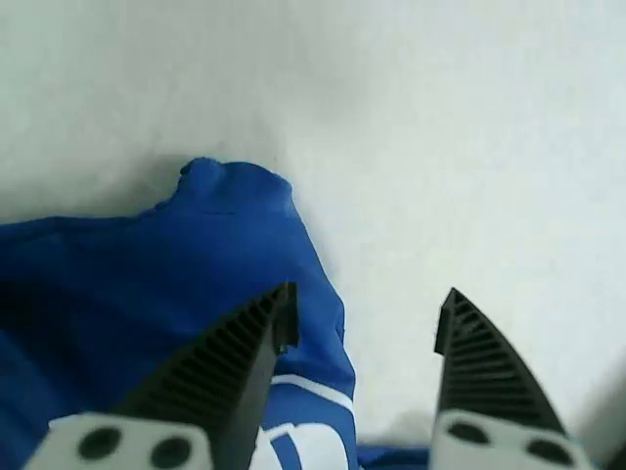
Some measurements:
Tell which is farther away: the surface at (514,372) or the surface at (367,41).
surface at (367,41)
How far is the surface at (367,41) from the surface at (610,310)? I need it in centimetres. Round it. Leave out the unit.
17
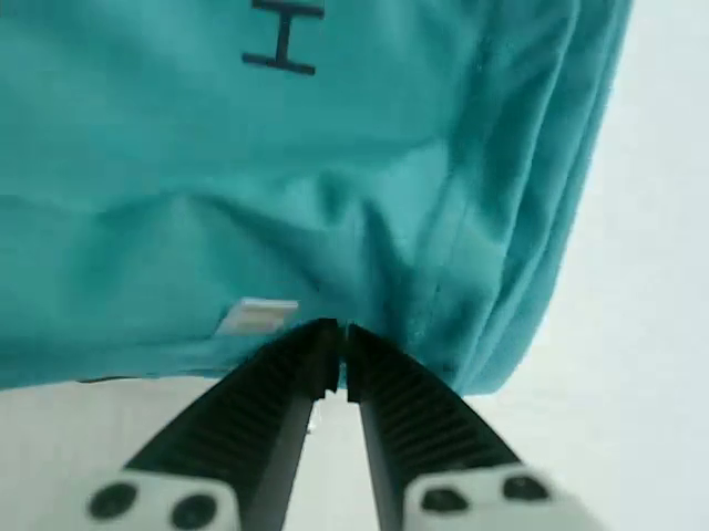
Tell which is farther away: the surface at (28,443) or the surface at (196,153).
surface at (28,443)
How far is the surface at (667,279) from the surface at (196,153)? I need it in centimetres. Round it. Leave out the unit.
19
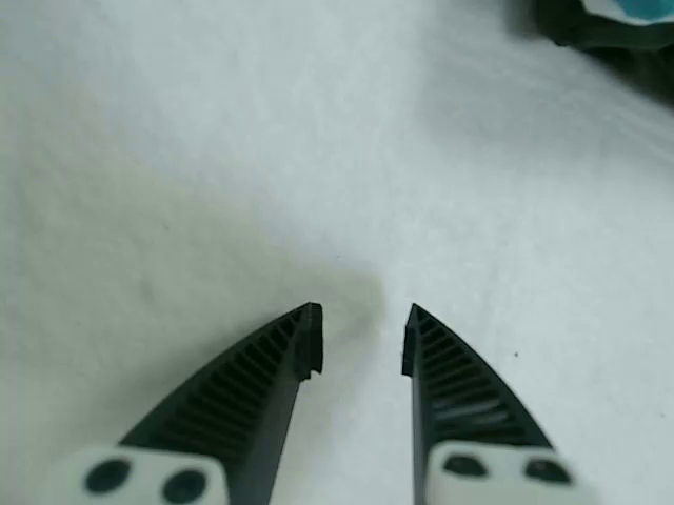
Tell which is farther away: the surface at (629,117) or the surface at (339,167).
surface at (629,117)
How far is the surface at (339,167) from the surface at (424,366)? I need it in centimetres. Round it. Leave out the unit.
6
